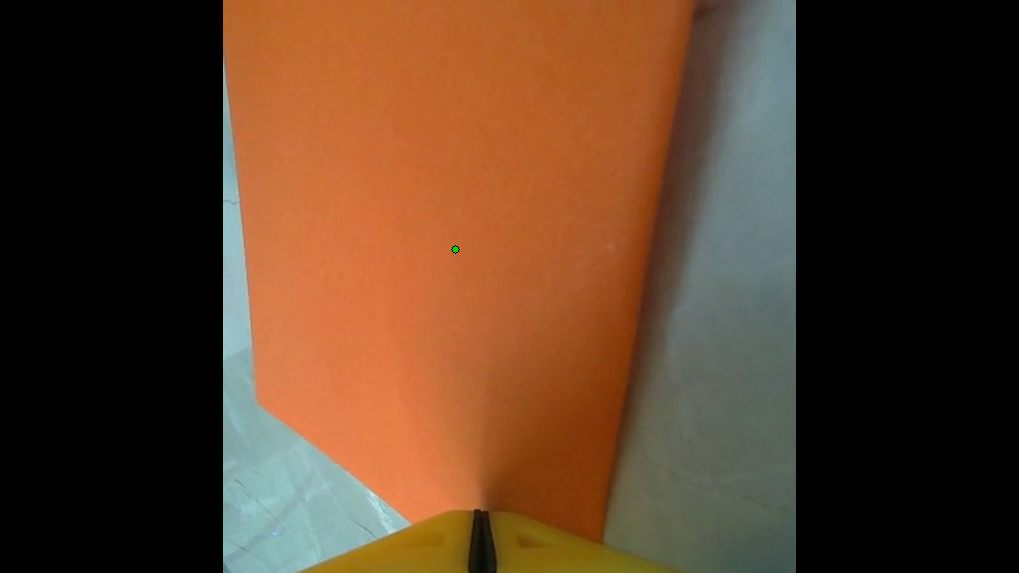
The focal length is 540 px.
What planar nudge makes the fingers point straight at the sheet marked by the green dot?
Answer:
0.2 inches to the left, 2.0 inches up
